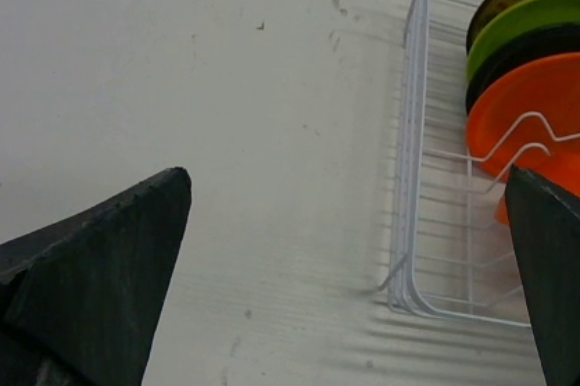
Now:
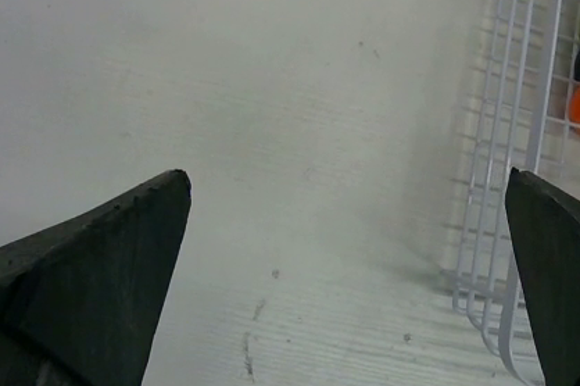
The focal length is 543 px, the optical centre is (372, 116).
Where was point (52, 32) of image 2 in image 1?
[59, 135]
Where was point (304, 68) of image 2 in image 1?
[260, 146]
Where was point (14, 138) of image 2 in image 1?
[26, 216]
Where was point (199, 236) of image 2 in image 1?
[179, 284]
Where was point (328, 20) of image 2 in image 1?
[276, 110]
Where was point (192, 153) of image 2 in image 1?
hidden
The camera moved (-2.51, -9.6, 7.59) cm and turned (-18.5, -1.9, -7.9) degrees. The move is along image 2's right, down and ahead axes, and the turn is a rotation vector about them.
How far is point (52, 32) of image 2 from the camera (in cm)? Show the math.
Same point in image 1: (59, 135)
Lens distortion: small
Corrected for the turn = (59, 135) rotated by (18.5, 1.9, 7.9) degrees = (79, -88)
Parallax in y = -88 - 32 = -120 px
Pixels from centre = -88 - 116 = -204 px
Depth = (focal length * move down - pixels from centre * move ahead) / parallax = (543 * (-9.6) - (-204) * 7.59) / (-120) = (-5212.8 - (-1548.36)) / (-120) = -3664.44 / (-120) = 30.5 cm
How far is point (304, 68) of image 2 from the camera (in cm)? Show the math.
Same point in image 1: (260, 146)
Lens distortion: small
Corrected for the turn = (260, 146) rotated by (18.5, 1.9, 7.9) degrees = (284, -47)
Parallax in y = -47 - 68 = -115 px
Pixels from centre = -47 - 116 = -163 px
Depth = (focal length * move down - pixels from centre * move ahead) / parallax = (543 * (-9.6) - (-163) * 7.59) / (-115) = (-5212.8 - (-1237.17)) / (-115) = -3975.63 / (-115) = 34.6 cm
